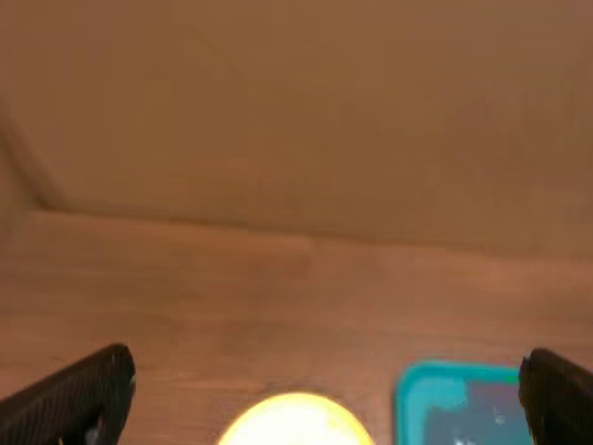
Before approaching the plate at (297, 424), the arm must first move 3.8cm left and 34.2cm down.
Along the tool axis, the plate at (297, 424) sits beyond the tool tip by 24.3cm.
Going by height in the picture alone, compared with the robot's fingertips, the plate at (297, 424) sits lower.
